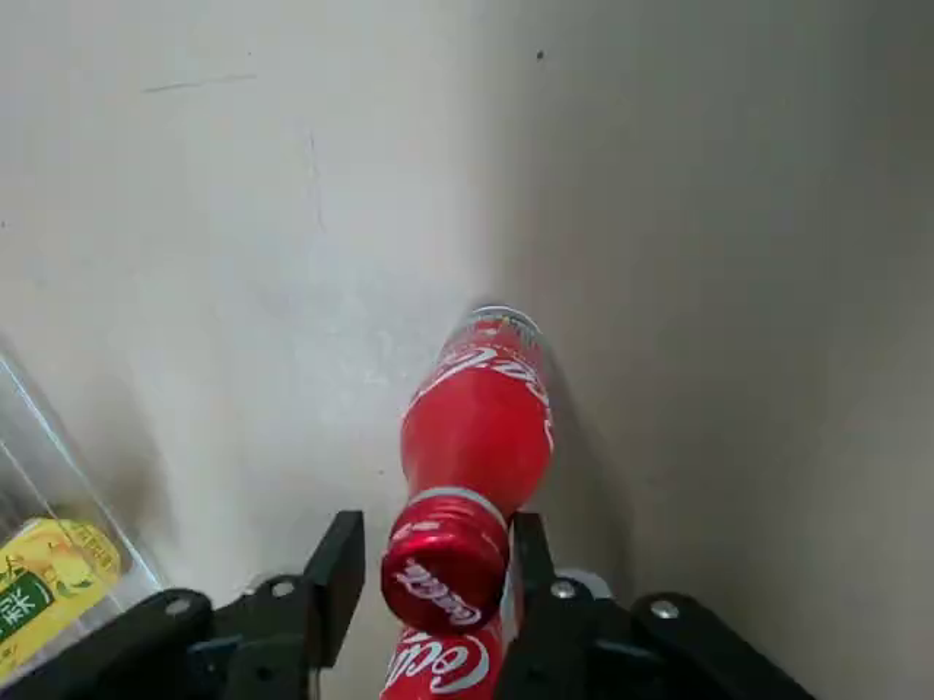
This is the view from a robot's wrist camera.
* **measured depth of the red cap seen at (445,560) (inches):** 4.8
* **true width of the red cap seen at (445,560) (inches):** 1.0
